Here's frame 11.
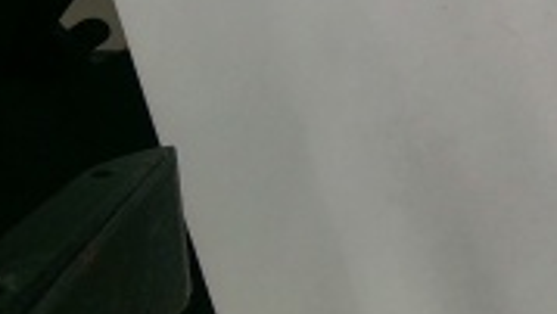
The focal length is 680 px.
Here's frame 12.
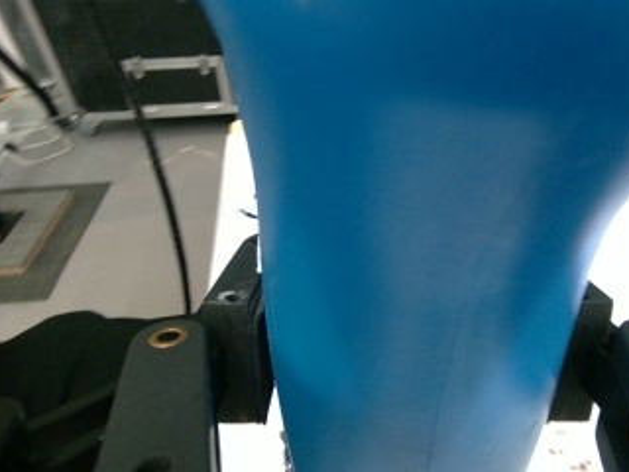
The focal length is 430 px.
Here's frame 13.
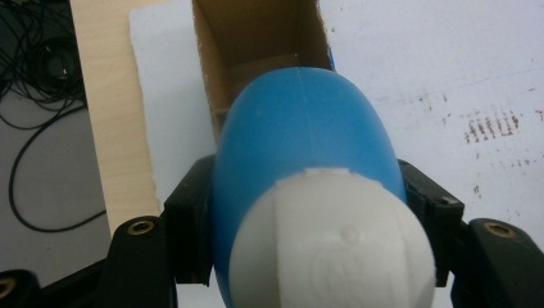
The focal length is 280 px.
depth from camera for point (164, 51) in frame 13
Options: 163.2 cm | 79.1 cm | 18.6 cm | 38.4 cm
38.4 cm

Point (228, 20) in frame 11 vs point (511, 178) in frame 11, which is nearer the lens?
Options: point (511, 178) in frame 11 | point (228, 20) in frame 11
point (511, 178) in frame 11

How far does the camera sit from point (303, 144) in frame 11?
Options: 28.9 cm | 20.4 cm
20.4 cm

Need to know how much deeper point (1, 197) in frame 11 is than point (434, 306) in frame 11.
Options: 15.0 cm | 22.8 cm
15.0 cm

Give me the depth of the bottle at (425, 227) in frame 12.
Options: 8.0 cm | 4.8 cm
4.8 cm

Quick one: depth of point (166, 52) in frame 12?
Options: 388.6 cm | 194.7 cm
194.7 cm

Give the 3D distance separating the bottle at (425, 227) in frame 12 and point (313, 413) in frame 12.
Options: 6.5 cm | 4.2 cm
4.2 cm

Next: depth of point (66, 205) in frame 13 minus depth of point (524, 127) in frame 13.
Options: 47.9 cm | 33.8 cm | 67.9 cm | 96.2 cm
67.9 cm

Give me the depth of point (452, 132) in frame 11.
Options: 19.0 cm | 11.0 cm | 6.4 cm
19.0 cm

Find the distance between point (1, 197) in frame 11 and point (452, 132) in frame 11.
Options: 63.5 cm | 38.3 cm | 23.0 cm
23.0 cm

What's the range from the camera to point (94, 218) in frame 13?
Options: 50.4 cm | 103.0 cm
103.0 cm

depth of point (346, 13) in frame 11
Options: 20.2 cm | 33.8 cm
20.2 cm

